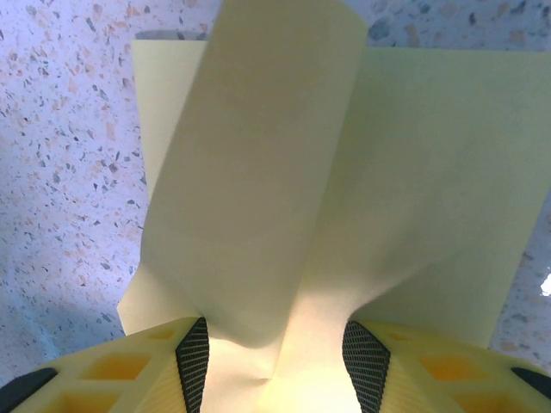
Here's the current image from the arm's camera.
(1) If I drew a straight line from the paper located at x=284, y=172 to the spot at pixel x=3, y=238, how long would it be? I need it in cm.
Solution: about 13.9 centimeters
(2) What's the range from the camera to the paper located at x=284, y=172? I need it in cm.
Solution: about 8.0 centimeters
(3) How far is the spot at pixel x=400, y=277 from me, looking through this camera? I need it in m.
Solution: about 0.079 meters
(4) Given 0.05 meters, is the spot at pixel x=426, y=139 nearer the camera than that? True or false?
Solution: false
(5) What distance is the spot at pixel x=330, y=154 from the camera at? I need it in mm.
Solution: about 75 millimeters
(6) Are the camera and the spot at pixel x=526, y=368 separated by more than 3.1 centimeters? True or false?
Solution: true
